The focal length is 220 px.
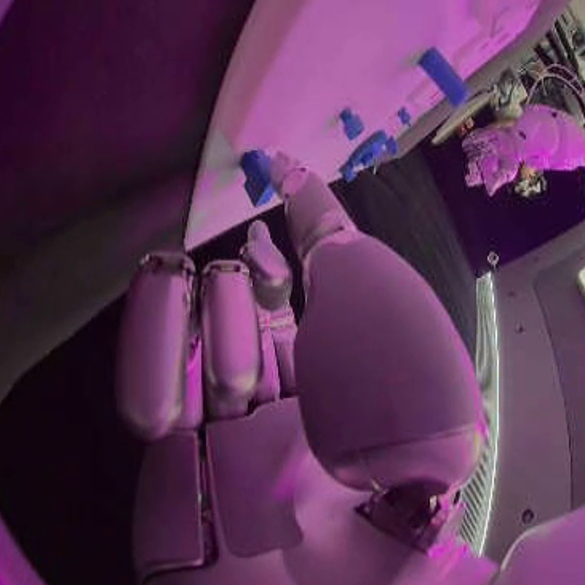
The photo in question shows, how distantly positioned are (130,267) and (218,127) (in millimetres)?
117

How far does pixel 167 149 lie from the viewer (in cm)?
8.5

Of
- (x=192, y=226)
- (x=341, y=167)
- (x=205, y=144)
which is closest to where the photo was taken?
(x=205, y=144)

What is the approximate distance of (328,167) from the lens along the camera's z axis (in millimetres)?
245

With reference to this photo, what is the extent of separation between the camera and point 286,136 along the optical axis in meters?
0.10

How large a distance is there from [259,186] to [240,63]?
58 mm

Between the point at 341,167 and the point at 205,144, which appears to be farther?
the point at 341,167

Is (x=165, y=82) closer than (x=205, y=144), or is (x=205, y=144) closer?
(x=165, y=82)

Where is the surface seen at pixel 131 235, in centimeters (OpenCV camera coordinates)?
(-10.4, -2.7, 11.6)

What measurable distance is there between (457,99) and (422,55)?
0.03m

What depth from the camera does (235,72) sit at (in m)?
0.07

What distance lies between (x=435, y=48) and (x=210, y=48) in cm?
14.3

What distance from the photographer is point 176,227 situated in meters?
0.15

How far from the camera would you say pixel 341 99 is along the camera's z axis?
0.10m

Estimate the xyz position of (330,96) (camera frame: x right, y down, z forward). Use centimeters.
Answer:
(1.8, -8.2, 9.3)

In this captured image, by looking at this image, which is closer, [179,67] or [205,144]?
[179,67]

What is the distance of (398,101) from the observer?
0.579 feet

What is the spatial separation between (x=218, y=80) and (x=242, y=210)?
119 millimetres

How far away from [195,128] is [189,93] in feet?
0.06

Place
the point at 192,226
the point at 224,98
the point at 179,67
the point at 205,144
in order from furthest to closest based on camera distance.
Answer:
1. the point at 192,226
2. the point at 205,144
3. the point at 224,98
4. the point at 179,67

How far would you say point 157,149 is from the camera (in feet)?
0.26

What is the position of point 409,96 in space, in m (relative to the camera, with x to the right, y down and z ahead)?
(0.127, -0.174, 0.175)

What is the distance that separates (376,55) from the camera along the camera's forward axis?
76mm
